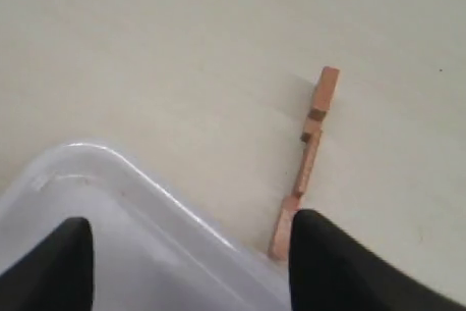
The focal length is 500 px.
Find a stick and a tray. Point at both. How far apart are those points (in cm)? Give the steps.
Stick: pixel (305, 165), depth ≈ 20.1 cm
Tray: pixel (103, 205), depth ≈ 21.2 cm
Gap across the image ≈ 8.4 cm
Depth gap = 21.2 - 20.1 = 1.1 cm
Straight-line distance = √(gap across the image² + depth gap²) = √(8.4² + 1.1²) = 8.5 cm
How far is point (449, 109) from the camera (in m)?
0.21
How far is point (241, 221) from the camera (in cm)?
20.4
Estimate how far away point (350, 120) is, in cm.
21.0
